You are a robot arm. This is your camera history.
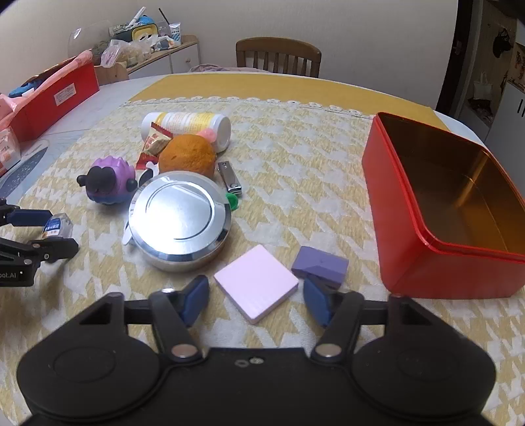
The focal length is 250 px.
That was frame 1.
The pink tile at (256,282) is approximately 4.2cm in width.
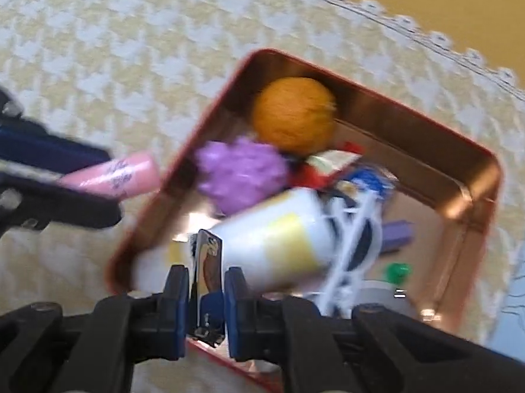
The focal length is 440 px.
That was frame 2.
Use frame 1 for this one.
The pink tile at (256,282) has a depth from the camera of 15.8cm.
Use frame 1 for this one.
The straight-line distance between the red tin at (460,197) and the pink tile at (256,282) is 26.9cm.
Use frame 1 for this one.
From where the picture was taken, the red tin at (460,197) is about 22.4cm away.
